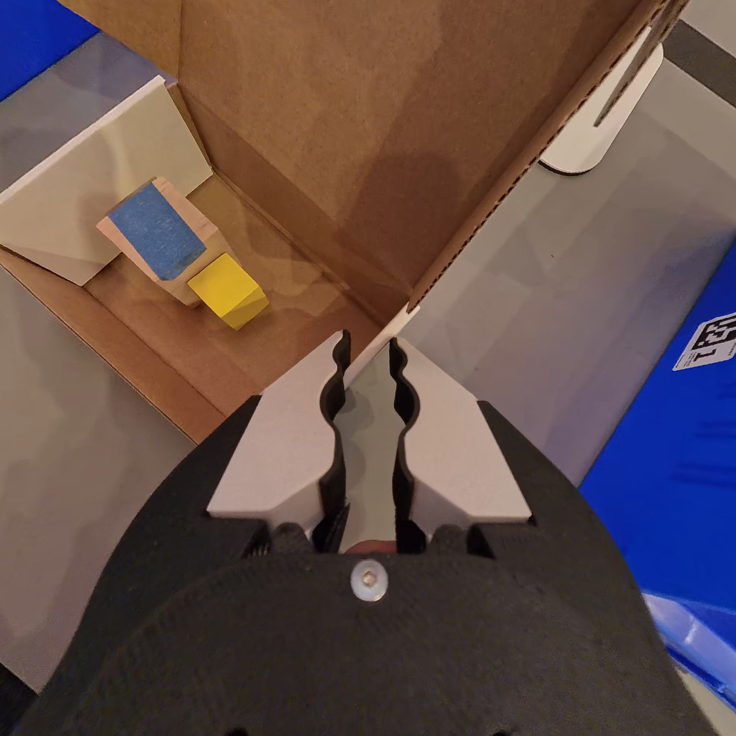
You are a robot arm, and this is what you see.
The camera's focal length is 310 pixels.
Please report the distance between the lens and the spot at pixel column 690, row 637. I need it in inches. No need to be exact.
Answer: 5 inches.
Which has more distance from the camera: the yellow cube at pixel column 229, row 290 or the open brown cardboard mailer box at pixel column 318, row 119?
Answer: The yellow cube.
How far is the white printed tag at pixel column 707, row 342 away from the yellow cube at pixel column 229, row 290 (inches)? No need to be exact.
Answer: 10 inches.
